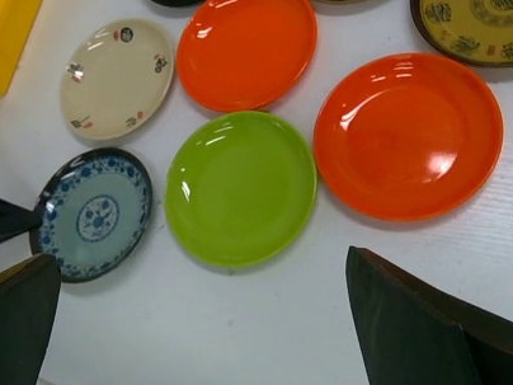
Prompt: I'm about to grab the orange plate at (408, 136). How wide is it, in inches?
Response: 5.8

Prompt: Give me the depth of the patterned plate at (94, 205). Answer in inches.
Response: 21.1

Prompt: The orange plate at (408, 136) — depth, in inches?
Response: 16.7

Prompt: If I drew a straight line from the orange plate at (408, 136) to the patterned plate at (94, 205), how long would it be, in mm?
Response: 320

